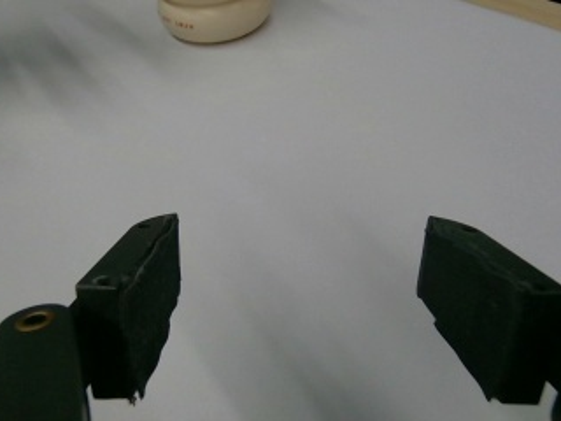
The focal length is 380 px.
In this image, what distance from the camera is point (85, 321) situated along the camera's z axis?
6.7cm

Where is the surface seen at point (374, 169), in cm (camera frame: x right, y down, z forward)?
(5.5, -2.4, 22.9)

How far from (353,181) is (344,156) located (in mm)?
21

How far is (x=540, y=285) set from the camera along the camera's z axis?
0.07 meters

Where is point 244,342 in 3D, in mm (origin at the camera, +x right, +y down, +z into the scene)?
(-16, 59, 170)

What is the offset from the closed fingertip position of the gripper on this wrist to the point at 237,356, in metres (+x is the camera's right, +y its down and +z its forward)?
(-0.022, 0.058, 0.053)

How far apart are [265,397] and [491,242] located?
112 millimetres

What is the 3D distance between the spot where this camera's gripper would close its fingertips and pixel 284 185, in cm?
11.5

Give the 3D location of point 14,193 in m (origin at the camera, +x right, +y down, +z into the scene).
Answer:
(-0.169, -0.011, 0.234)

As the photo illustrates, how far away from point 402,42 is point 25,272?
0.31 m

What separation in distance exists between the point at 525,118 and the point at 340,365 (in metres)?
0.20

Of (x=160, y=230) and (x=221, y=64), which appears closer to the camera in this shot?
(x=160, y=230)

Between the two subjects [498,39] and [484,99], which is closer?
[484,99]

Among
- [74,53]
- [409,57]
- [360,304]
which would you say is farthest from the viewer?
[74,53]

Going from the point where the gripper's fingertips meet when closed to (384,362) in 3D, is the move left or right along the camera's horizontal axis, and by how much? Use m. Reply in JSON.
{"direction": "right", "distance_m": 0.040}

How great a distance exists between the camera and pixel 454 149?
23.5 centimetres

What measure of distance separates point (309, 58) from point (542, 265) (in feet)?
0.71

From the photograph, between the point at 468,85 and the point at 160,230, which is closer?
the point at 160,230

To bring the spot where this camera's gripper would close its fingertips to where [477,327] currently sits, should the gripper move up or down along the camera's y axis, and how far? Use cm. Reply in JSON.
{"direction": "down", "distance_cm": 1.7}

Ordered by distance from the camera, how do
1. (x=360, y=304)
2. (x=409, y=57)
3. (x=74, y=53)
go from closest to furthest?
(x=360, y=304)
(x=409, y=57)
(x=74, y=53)

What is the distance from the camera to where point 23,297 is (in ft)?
0.62

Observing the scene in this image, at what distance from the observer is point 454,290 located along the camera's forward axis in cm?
8.5

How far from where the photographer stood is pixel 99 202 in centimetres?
22.5

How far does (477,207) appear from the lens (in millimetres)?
208

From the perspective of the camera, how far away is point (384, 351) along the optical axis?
0.16 m

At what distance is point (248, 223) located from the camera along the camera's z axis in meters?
0.21

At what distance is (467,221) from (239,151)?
0.452 feet
